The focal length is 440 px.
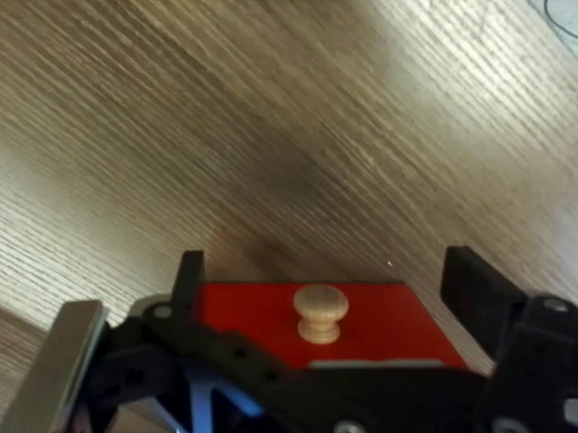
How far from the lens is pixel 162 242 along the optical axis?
234mm

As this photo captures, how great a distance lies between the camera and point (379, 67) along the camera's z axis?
0.675 ft

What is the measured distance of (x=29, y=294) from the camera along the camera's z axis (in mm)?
241

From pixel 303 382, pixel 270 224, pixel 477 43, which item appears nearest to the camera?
pixel 303 382

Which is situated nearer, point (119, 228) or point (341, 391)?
point (341, 391)

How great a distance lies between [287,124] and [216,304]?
96 millimetres

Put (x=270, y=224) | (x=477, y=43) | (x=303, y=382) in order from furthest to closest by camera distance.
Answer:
(x=270, y=224) → (x=477, y=43) → (x=303, y=382)

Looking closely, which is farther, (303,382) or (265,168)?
(265,168)

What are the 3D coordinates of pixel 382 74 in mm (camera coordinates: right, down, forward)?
(42, -65, 207)

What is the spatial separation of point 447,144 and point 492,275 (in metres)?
0.101

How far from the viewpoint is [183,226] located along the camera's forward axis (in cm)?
23.1

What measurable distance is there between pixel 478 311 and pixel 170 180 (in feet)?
0.492

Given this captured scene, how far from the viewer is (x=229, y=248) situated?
23.9cm

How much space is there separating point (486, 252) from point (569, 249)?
0.044 meters

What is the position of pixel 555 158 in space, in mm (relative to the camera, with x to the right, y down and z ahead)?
(131, -29, 230)

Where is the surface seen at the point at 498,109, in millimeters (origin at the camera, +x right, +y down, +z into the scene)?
(98, -50, 217)

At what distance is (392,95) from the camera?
0.695ft

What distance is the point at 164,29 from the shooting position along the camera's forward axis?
193 mm

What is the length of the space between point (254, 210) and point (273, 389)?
15.6cm

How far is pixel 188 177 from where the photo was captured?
0.723 ft

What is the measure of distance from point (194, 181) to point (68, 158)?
0.063 m

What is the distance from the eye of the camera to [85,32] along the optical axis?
0.190 meters

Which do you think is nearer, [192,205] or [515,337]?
[515,337]
